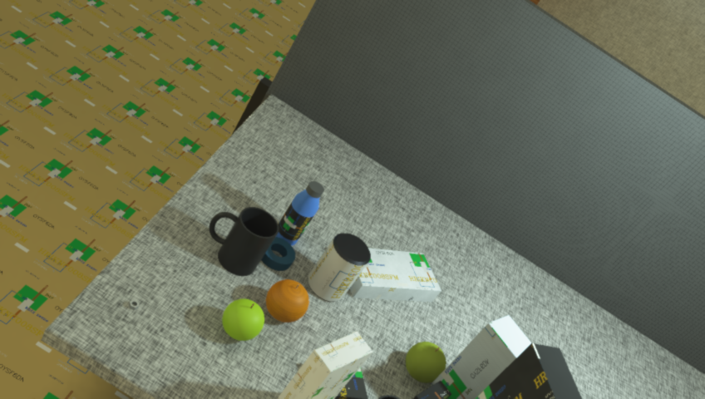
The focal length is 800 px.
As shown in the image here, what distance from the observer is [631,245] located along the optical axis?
176.2 centimetres

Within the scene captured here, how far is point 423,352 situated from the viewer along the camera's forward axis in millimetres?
1364

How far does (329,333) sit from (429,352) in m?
0.173

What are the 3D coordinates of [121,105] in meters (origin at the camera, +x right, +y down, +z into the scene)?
(-0.793, -0.325, 2.750)

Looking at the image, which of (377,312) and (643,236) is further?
(643,236)

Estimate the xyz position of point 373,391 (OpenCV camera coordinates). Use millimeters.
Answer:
(35, 318, 1328)

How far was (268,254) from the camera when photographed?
1411mm

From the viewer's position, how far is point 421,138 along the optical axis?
1777 millimetres

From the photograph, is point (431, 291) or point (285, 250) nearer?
point (285, 250)

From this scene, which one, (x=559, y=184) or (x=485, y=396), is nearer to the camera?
(x=485, y=396)

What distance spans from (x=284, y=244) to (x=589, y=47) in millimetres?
713

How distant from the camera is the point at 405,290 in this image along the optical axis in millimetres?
1507

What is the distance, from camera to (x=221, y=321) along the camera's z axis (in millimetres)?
1276

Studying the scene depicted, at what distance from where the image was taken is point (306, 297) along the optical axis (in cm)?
132.0

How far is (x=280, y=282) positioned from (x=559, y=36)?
747 mm

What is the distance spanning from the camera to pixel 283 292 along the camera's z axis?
4.272ft

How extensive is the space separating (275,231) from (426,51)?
56.4 cm
